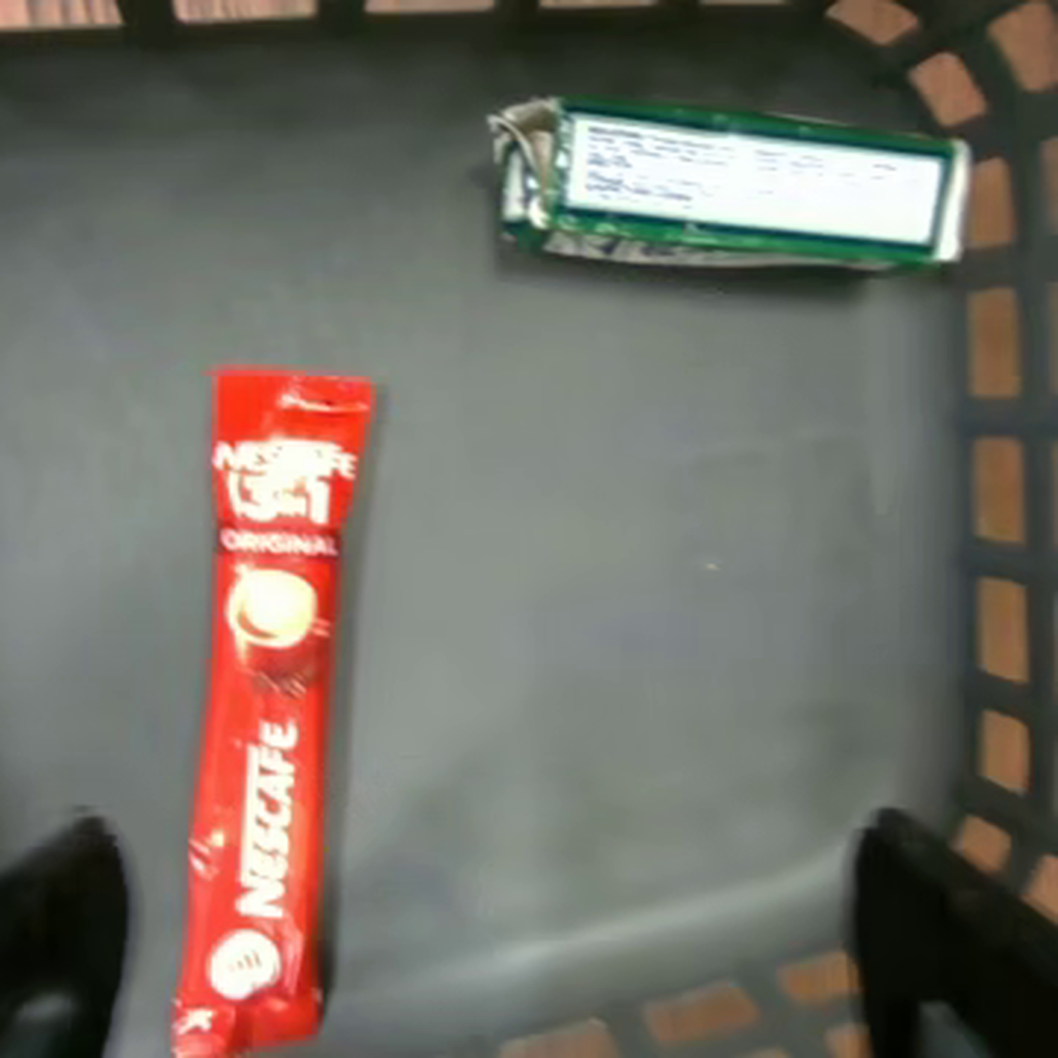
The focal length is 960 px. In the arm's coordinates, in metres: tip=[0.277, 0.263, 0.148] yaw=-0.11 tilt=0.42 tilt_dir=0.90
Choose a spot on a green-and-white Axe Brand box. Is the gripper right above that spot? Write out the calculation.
Green-and-white Axe Brand box: pixel (642, 180)
Going straight down, the gripper lands at: (359, 615)
Gap right in the image ~ 0.054 m
Gap up in the image ~ 0.094 m
Image right, in the arm's axes = (cos(yaw), sin(yaw)) = (cos(-0.11), sin(-0.11)) = (0.994, -0.110)
Image up, in the arm's axes = (-sin(yaw), cos(yaw)) = (0.110, 0.994)
Move = gap right * image right + gap up * image up = 0.054 * (0.994, -0.110) + 0.094 * (0.110, 0.994) = (0.064, 0.087) m
Goal = tip + move = (0.277, 0.263) + (0.064, 0.087) = (0.341, 0.350) m
Length of the move = sqrt(0.064**2 + 0.087**2) = 0.108 m
Lined up (within 0.02 m)? 0.108 >= 0.02, so no
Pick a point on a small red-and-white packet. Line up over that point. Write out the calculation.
Small red-and-white packet: pixel (289, 415)
Going straight down, the gripper lands at: (359, 615)
Gap right in the image ~ -0.015 m
Gap up in the image ~ 0.046 m
Image right, in the arm's axes = (cos(yaw), sin(yaw)) = (cos(-0.11), sin(-0.11)) = (0.994, -0.110)
Image up, in the arm's axes = (-sin(yaw), cos(yaw)) = (0.110, 0.994)
Move = gap right * image right + gap up * image up = -0.015 * (0.994, -0.110) + 0.046 * (0.110, 0.994) = (-0.010, 0.047) m
Goal = tip + move = (0.277, 0.263) + (-0.010, 0.047) = (0.267, 0.310) m
Length of the move = sqrt((-0.010)**2 + 0.047**2) = 0.048 m
Lined up before moving (within 0.02 m)? 0.048 >= 0.02, so no
